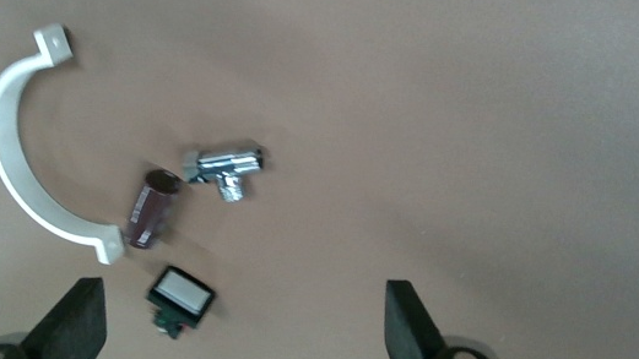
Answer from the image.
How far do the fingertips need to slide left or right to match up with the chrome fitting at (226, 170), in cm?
2.5 cm left

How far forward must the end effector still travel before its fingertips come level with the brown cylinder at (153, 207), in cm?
Roughly 19.6 cm

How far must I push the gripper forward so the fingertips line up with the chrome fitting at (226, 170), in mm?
Roughly 180 mm

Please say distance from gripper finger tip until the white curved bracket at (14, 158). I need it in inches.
Roughly 12.9 in

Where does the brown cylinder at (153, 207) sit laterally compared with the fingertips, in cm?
8.2 cm left

